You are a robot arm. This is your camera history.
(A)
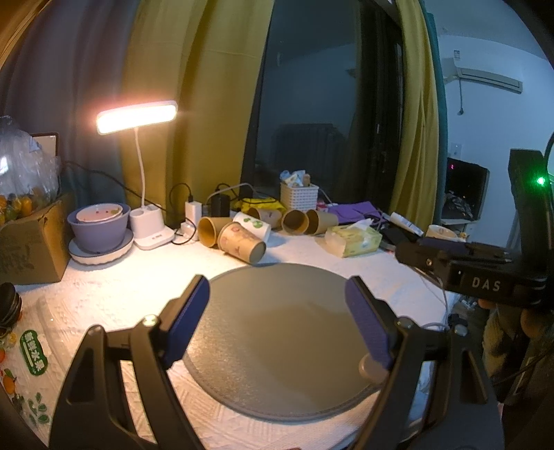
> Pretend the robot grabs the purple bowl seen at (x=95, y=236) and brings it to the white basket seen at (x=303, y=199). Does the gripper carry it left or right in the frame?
right
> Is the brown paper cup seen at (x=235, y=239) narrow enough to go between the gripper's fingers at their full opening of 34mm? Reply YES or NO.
NO
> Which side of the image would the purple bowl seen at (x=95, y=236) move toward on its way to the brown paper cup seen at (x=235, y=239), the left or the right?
right
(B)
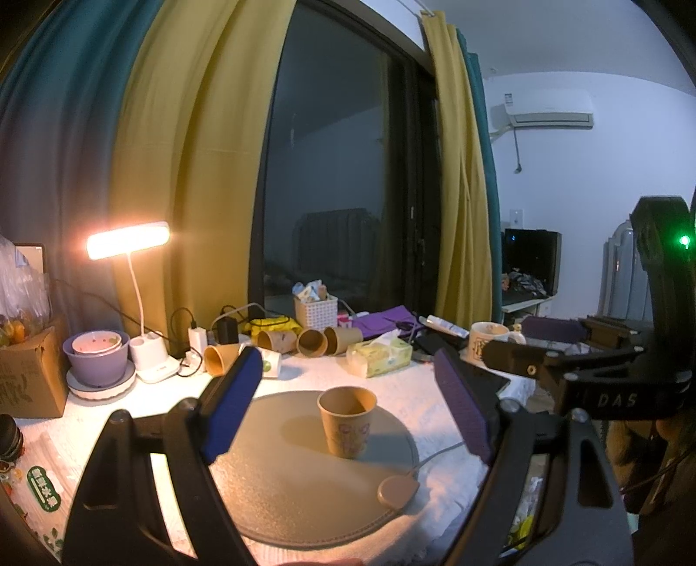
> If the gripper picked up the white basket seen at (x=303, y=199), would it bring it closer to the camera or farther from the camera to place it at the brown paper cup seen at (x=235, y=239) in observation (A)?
closer
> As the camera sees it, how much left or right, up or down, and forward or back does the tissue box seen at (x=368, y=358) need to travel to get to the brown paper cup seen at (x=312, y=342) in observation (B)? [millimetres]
129mm left; 1mm up; 134mm forward
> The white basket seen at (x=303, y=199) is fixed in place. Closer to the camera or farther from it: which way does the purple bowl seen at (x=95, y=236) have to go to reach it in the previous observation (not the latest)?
farther
